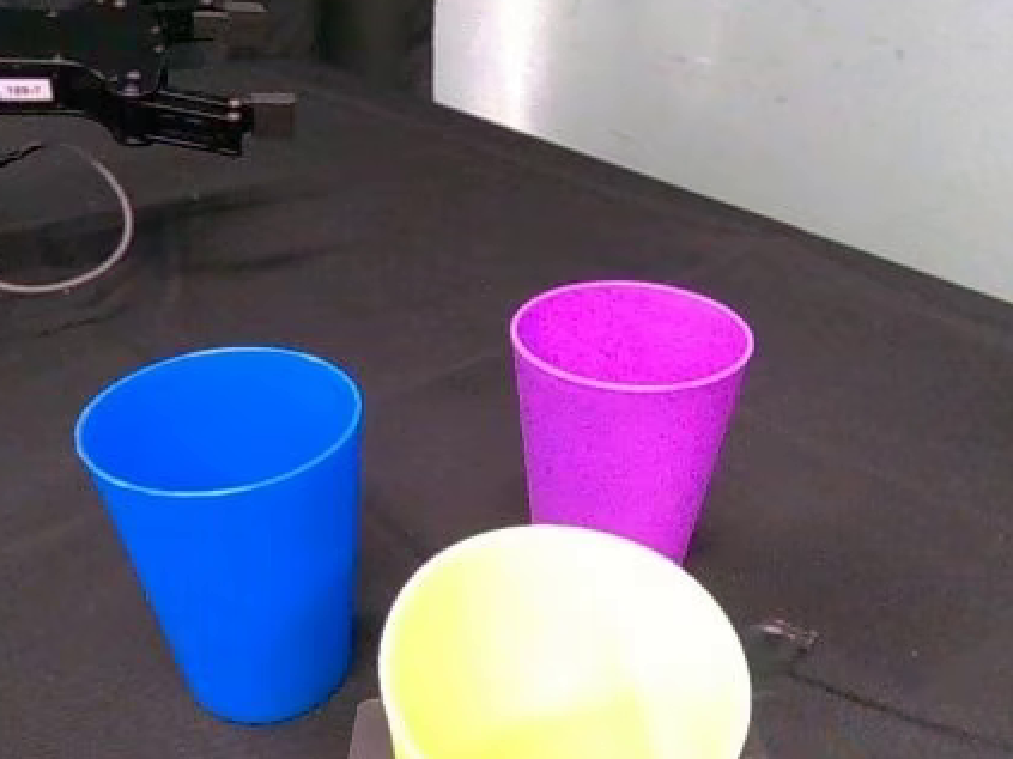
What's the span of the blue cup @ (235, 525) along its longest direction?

Best guess, 9.4 centimeters.

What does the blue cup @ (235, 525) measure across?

Something like 5.5 centimeters.

